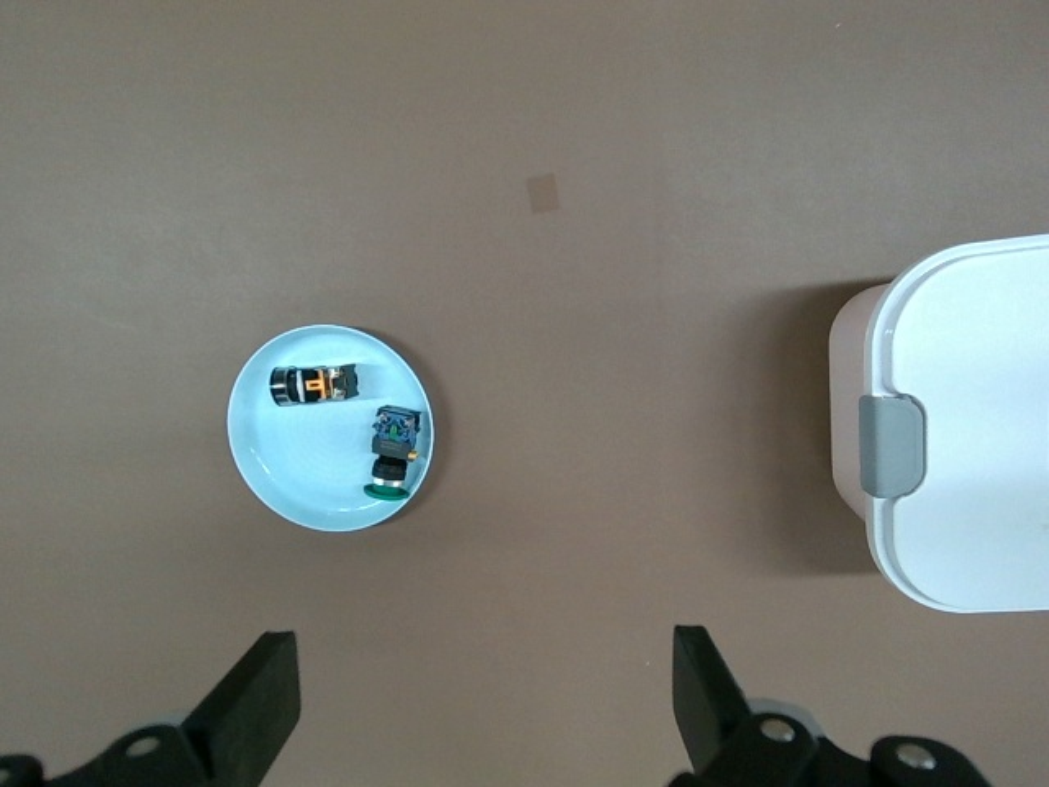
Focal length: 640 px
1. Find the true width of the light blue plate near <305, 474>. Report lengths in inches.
7.3 inches
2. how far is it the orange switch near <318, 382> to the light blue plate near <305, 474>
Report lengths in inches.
4.0 inches
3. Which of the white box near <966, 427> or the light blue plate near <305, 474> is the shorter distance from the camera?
the white box
